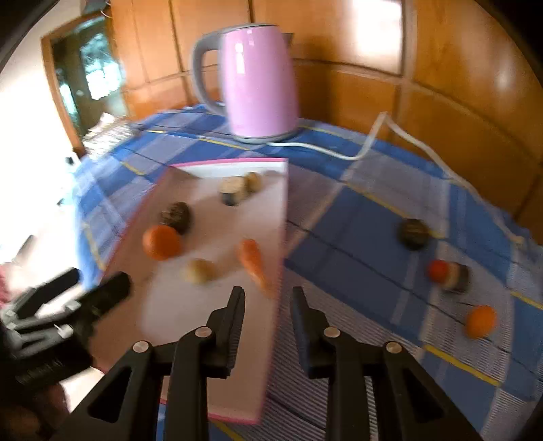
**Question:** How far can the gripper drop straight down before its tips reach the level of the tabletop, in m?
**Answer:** 0.055 metres

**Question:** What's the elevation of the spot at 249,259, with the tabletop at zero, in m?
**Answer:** 0.024 metres

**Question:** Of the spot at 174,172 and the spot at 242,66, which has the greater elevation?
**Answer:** The spot at 242,66

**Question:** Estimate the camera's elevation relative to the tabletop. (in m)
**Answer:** 0.179 metres

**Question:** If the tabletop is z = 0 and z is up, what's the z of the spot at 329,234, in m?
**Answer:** 0.000 metres

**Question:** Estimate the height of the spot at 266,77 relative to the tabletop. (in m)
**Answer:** 0.130 metres

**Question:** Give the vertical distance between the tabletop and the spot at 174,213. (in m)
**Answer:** 0.032 metres

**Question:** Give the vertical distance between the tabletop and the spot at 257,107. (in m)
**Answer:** 0.076 metres

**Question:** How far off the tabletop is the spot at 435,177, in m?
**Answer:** 0.000 metres

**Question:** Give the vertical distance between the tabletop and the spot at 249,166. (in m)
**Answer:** 0.022 metres

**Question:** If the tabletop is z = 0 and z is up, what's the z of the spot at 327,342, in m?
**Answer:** 0.097 metres

